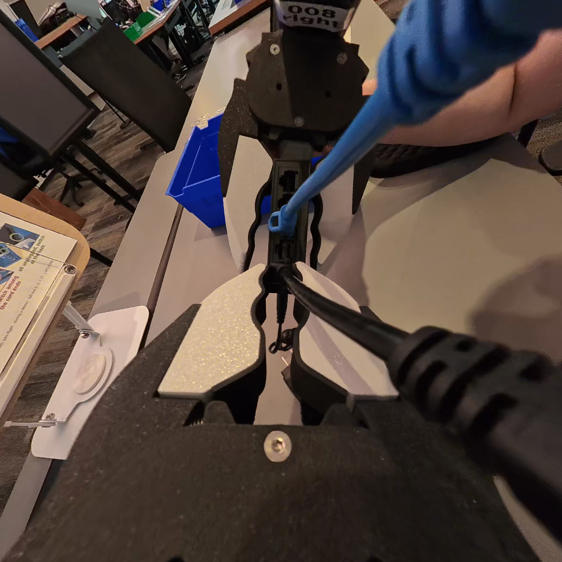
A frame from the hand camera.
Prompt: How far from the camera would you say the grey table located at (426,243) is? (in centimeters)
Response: About 29.0 centimeters.

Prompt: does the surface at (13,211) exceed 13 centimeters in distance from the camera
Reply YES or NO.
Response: YES.

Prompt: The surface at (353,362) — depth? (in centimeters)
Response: About 7.2 centimeters.

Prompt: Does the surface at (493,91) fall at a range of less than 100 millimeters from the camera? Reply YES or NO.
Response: NO.

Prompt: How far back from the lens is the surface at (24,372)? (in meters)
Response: About 0.250 meters.

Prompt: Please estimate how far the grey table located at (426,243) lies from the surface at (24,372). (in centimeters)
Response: About 47.4 centimeters.

